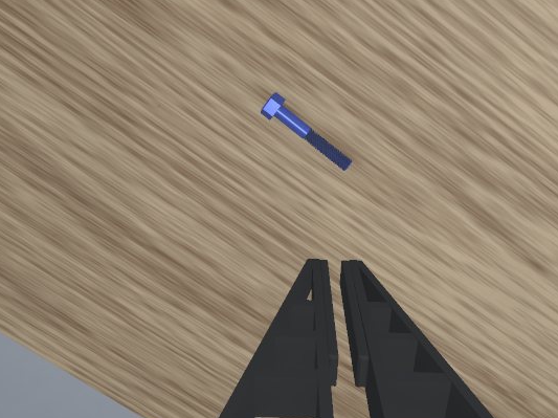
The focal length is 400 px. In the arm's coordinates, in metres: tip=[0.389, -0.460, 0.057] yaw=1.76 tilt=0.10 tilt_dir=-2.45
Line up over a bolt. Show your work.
Bolt: pixel (303, 130)
Going straight down, the gripper lands at: (326, 162)
Error right in the image ≈ -0.014 m
Error up in the image ≈ 0.019 m
Image right, in the arm's axes = (cos(yaw), sin(yaw)) = (cos(1.76), sin(1.76)) = (-0.188, 0.982)
Image up, in the arm's axes = (-sin(yaw), cos(yaw)) = (-0.982, -0.188)
Move = error right · image right + error up · image up = -0.014 · (-0.188, 0.982) + 0.019 · (-0.982, -0.188) = (-0.016, -0.017) m
Goal = tip + move = (0.389, -0.460) + (-0.016, -0.017) = (0.373, -0.477) m
Length of the move = √((-0.016)² + (-0.017)²) = 0.023 m
Lined up to begin with (within 0.02 m)? 0.023 ≥ 0.02, so no
